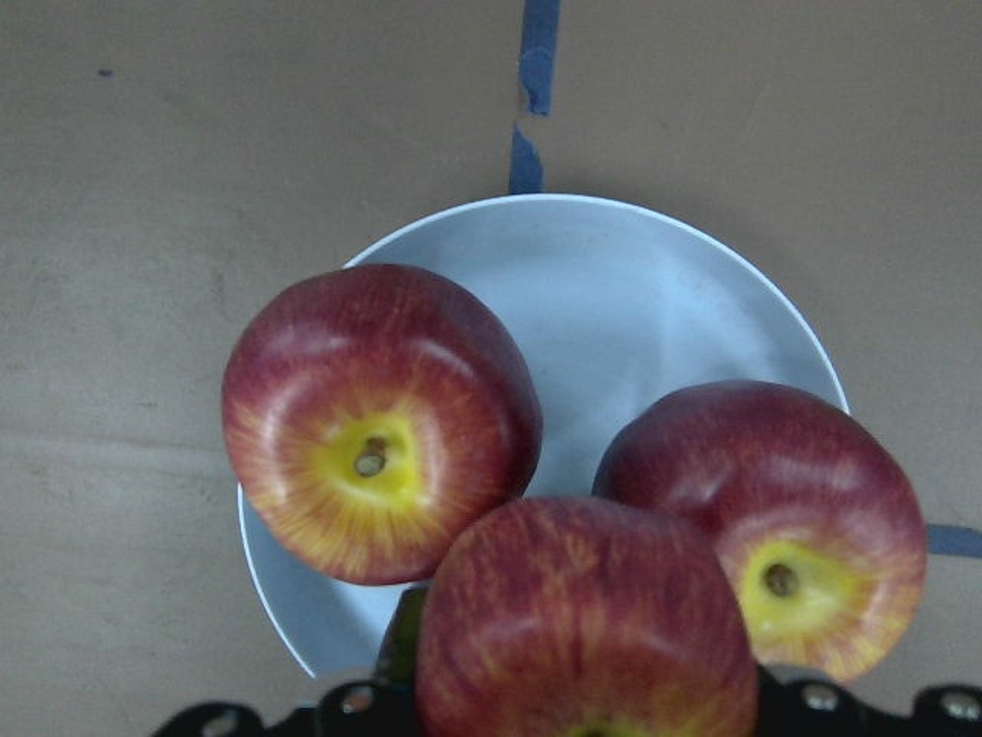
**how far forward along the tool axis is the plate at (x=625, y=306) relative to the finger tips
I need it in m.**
0.058 meters more.

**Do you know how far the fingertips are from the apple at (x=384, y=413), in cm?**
Roughly 6.1 centimeters.

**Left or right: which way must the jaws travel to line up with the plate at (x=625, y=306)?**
Looks like right.

